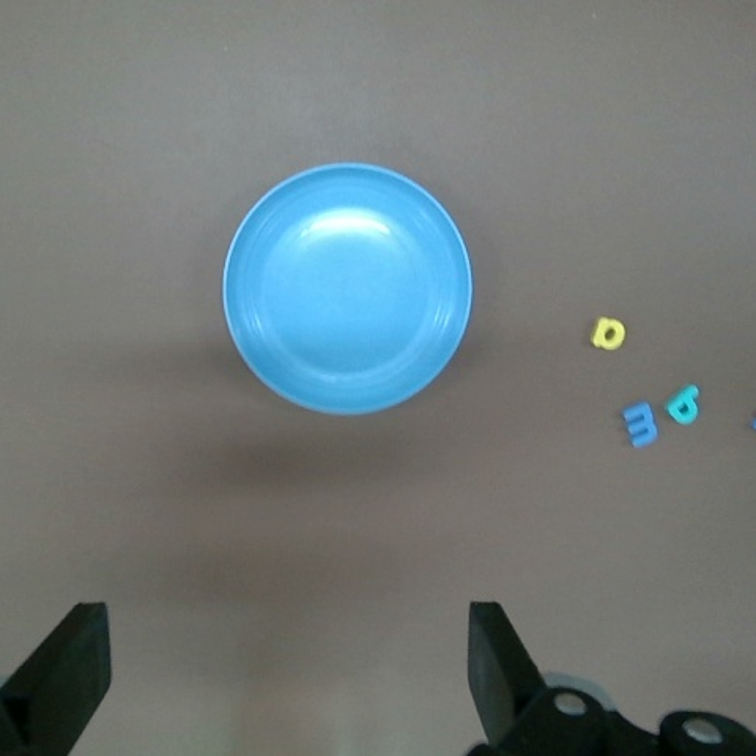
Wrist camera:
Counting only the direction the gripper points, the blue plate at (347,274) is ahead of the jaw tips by 13.6 inches.
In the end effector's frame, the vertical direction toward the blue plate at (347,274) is up.
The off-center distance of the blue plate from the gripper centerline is 1.0 inches right.
